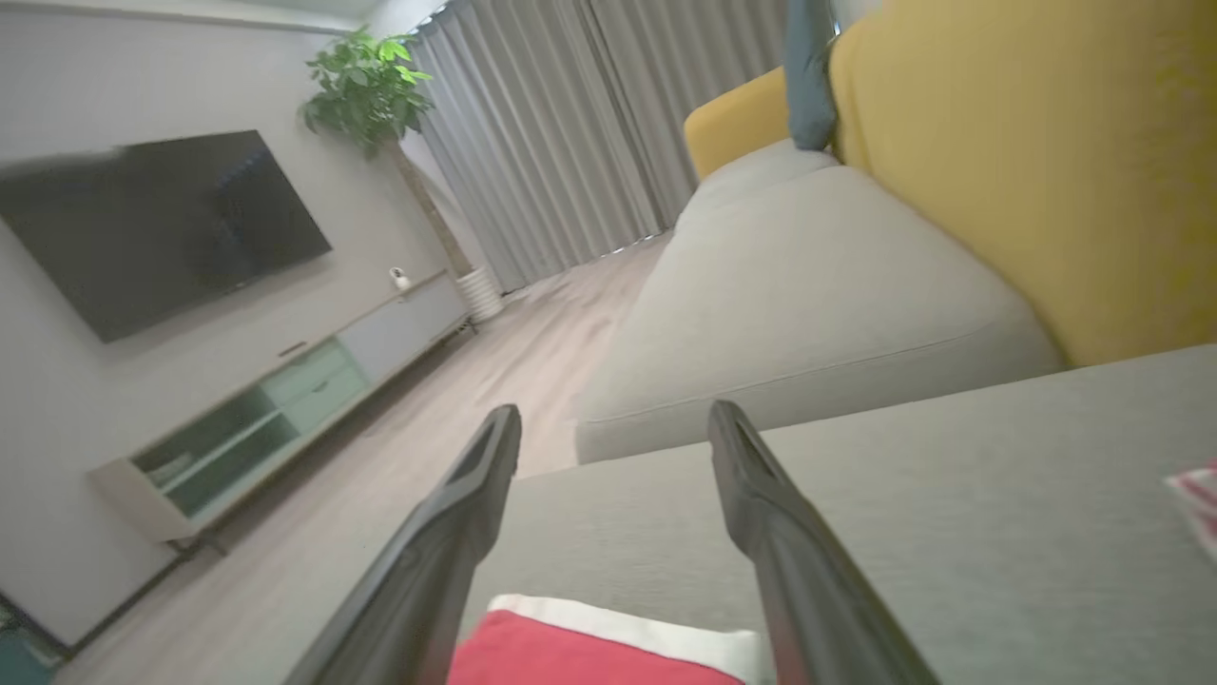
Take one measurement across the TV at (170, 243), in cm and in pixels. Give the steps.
Real size: about 73.5 cm
Edges: (129, 146), (196, 305)
Size in pixels = sqrt((196 - 129)^2 + (305 - 146)^2) = 173 px
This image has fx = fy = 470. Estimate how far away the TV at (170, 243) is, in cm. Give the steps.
Depth = focal length * real size / size in pixels = 470 * 73.5 / 173 = 199.7 cm
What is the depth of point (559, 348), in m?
2.153
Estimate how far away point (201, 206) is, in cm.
212.0
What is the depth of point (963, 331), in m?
0.460
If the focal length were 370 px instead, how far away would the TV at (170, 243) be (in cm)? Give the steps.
Depth = focal length * real size / size in pixels = 370 * 73.5 / 173 = 157.2 cm
